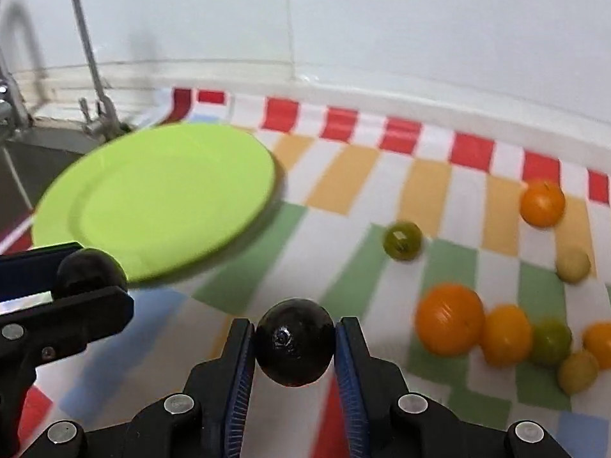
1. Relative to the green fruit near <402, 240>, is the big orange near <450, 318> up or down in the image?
down
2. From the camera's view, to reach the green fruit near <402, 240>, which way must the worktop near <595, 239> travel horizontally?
left
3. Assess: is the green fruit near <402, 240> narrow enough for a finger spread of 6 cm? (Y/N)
Y
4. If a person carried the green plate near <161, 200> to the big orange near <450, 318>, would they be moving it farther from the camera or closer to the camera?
closer
